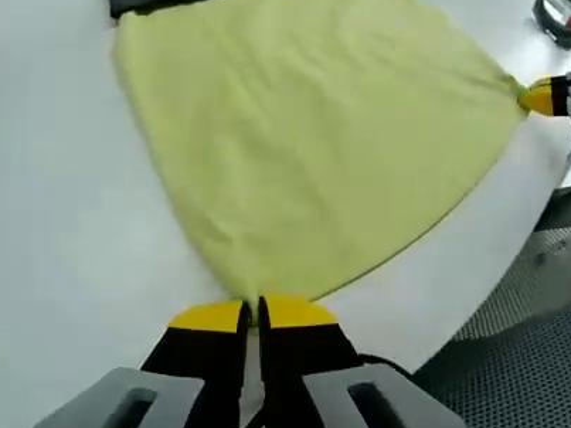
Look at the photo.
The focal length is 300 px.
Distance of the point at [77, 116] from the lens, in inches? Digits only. 5.8
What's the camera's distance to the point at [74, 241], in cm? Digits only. 12.5
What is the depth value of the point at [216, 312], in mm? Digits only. 100
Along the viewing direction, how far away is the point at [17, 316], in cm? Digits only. 10.3
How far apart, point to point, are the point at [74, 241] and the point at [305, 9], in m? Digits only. 0.252
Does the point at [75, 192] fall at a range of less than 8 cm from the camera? No
